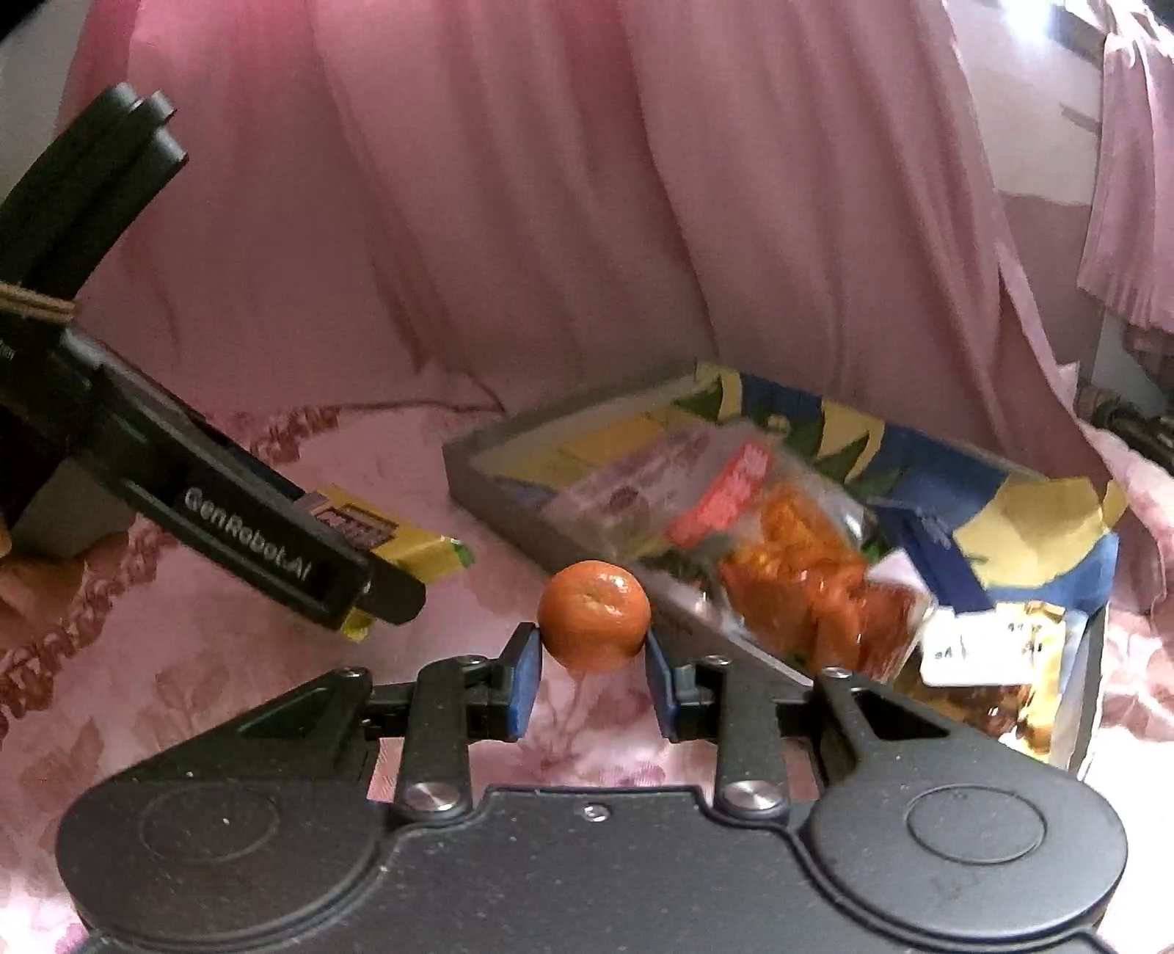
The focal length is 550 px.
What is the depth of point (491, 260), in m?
0.450
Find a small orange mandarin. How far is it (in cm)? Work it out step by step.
Location: (594, 615)
Endpoints: (567, 567), (619, 666)
Size in pixels = sqrt((619 - 567)**2 + (666 - 567)**2) = 112 px
Actual size ~ 2.9 cm
Depth = focal length * actual size / size in pixels = 550 * 2.9 / 112 = 14.2 cm
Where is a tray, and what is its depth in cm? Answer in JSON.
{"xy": [506, 500], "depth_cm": 27.7}
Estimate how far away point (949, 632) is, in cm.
15.7
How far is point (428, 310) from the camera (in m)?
0.493
